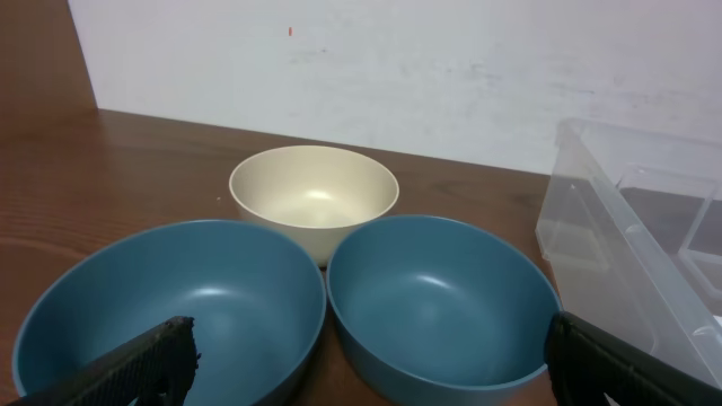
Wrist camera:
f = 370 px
Which of point (696, 298) and point (355, 162) is at the greater distance from the camera?
Answer:
point (355, 162)
Tell me the distance between the camera and point (350, 86). (Unit: centimetres) Number only.
Answer:
56.8
Find out if point (447, 50) is farther than 80 cm from the camera
Answer yes or no.
Answer:
no
